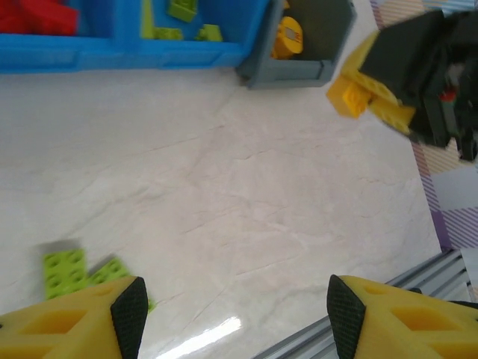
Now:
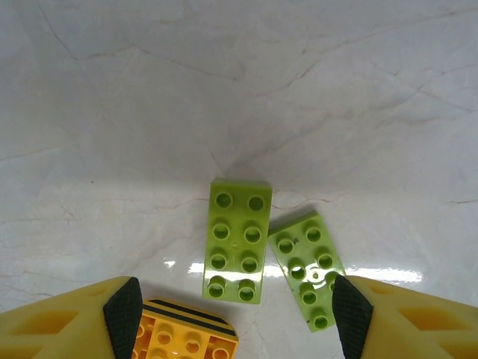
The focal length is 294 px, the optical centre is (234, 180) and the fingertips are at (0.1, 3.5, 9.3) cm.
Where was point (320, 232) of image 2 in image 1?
[118, 266]
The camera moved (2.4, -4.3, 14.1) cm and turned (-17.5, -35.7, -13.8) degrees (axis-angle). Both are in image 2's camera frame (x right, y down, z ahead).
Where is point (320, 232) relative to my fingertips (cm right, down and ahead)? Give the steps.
Match in image 1: (118, 266)
Lens distortion: small
Without the rotation = (118, 266) rotated by (17.5, 35.7, 13.8) degrees = (303, 164)
Parallax in y = 164 - 232 = -68 px
Pixels from centre = 164 - 180 = -16 px
Depth = (focal length * move down - pixels from centre * move ahead) / parallax = (294 * (-4.3) - (-16) * 14.1) / (-68) = (-1264.2 - (-225.6)) / (-68) = -1038.6 / (-68) = 15.3 cm
Right of the camera = (x - centre x) * depth / focal length = (320 - 234) * 15.3 / 294 = 4.5 cm
Down from the camera = (y - centre y) * depth / focal length = (232 - 180) * 15.3 / 294 = 2.7 cm
From the fingertips = (right, down, depth) - fingertips = (4.5, 2.7, 15.3) - (0.1, 3.5, 9.3) = (4.4, -0.8, 6.0) cm
If I closed now, would that point be between the fingertips? no
